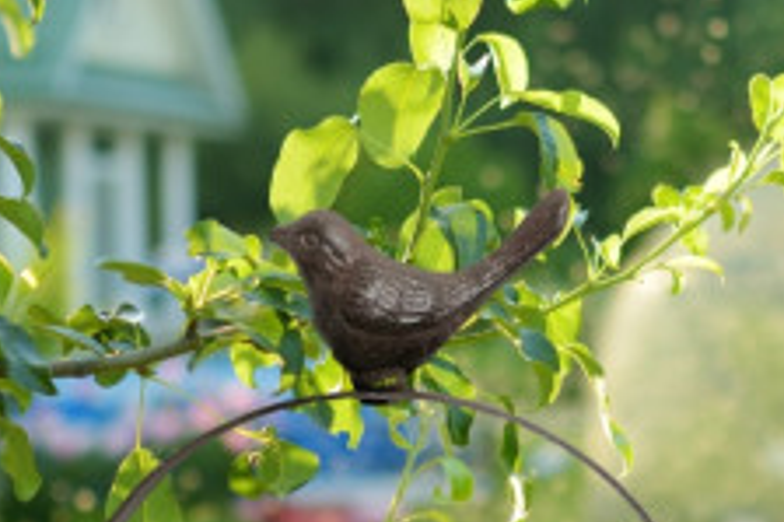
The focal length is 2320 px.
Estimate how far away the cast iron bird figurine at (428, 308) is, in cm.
145.2
